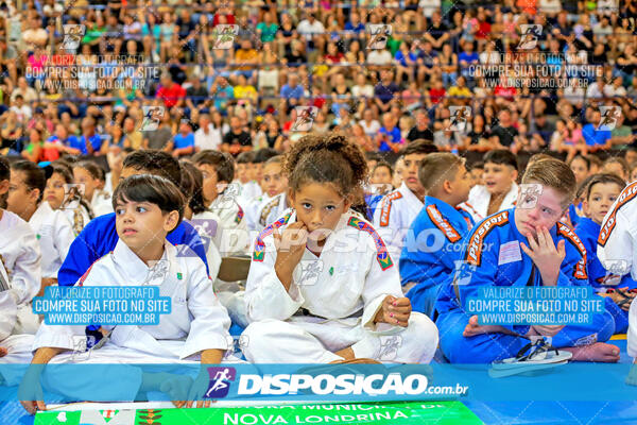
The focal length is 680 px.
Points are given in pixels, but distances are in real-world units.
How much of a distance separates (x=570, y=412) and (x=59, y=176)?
2.75 m

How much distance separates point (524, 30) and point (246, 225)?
257 centimetres

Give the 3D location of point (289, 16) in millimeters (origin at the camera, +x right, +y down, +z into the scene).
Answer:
(-329, -2207, 7680)

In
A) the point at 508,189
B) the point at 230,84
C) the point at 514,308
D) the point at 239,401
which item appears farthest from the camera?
the point at 230,84

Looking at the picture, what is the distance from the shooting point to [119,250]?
80.0 inches

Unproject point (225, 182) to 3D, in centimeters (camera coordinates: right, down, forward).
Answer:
(-52, -17, 380)

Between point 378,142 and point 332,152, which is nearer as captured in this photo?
point 332,152

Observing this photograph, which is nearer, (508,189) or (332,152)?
(332,152)

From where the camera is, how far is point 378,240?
221 centimetres

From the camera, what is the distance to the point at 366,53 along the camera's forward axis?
24.0ft

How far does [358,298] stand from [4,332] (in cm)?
115

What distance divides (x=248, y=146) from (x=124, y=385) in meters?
4.36

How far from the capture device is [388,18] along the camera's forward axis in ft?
23.3

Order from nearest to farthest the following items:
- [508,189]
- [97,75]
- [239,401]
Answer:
[239,401], [508,189], [97,75]

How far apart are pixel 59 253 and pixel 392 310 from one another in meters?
1.76

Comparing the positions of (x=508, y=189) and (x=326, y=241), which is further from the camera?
(x=508, y=189)

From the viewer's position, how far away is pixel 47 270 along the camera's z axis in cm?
312

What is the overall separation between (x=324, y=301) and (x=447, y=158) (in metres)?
1.09

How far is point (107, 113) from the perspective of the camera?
6422mm

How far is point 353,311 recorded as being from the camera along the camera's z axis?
2.21m

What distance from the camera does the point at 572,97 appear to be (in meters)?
6.21

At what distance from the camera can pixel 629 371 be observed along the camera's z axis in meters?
2.21

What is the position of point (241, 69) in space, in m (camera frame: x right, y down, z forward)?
(-0.82, -1.52, 7.25)
